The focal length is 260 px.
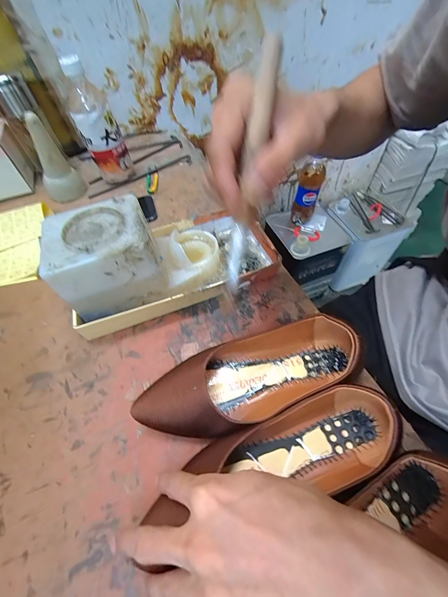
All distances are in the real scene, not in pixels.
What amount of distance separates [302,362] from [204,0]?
727 mm

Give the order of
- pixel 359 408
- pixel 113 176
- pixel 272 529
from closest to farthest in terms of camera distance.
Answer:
pixel 272 529
pixel 359 408
pixel 113 176

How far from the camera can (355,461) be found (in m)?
0.244

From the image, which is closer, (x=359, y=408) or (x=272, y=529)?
(x=272, y=529)

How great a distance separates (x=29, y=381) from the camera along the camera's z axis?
32.2 centimetres

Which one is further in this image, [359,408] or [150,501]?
[359,408]

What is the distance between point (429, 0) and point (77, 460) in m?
0.563

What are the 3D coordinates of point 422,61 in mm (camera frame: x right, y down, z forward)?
(203, -242, 269)

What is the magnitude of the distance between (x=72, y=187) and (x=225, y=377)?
0.479 metres

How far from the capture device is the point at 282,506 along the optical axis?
0.158 meters

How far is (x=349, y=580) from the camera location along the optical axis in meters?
0.131

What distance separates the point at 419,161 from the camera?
101.0 cm

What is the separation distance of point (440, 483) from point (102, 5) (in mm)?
847

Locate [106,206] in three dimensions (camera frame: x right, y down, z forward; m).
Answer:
(-0.139, -0.109, 0.312)

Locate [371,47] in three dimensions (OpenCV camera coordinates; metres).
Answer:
(0.410, -0.700, 0.734)

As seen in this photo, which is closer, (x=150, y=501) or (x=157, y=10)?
(x=150, y=501)

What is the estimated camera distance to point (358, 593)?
12.8cm

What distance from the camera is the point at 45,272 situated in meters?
0.263

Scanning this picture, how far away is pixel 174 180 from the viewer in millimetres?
542

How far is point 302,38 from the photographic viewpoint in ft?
2.105

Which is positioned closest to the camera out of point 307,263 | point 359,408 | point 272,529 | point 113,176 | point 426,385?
point 272,529

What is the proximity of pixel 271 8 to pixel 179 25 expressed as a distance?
8.30 inches

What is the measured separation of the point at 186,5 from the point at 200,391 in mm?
731
